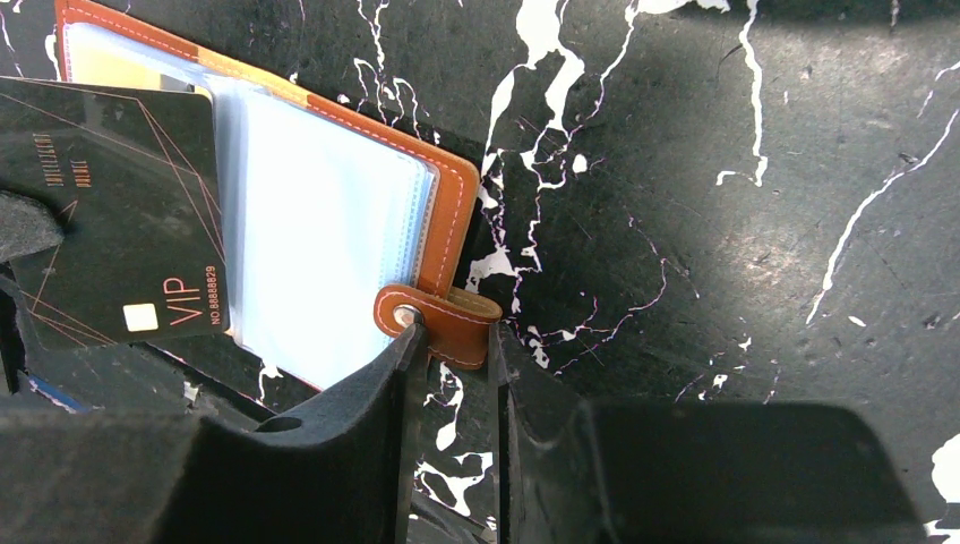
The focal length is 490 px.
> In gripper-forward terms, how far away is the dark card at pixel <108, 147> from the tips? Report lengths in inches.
1.3 inches more.
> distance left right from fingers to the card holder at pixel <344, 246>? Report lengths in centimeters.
It comes to 3.3 centimeters left.
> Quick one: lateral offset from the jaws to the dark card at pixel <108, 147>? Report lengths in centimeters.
Just about 9.6 centimeters left.
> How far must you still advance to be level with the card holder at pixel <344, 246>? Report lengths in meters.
Still 0.021 meters.
